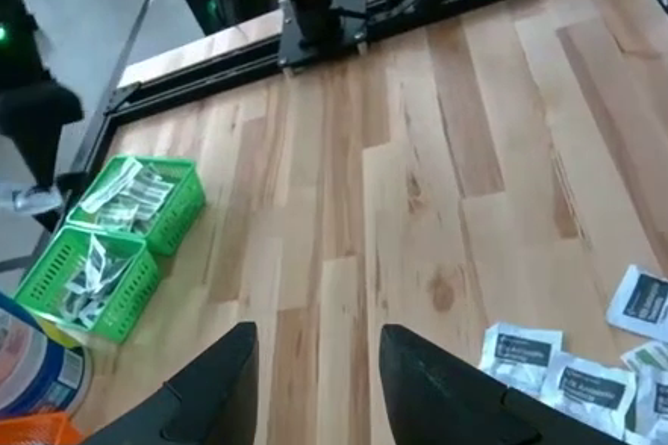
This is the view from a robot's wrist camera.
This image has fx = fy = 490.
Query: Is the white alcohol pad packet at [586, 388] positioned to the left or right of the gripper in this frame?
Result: right
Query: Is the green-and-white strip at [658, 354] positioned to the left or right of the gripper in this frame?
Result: right
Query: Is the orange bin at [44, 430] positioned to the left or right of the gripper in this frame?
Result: left
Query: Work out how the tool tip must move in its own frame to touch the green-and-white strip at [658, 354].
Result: right by 24.1 cm, down by 11.1 cm, forward by 18.9 cm
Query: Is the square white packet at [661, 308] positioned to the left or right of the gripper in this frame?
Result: right
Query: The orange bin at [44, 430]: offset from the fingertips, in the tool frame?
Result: left by 22.9 cm, down by 24.0 cm, forward by 27.2 cm
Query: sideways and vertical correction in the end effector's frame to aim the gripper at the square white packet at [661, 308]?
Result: right by 25.3 cm, down by 8.7 cm
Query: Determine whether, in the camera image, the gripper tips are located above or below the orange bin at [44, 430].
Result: above
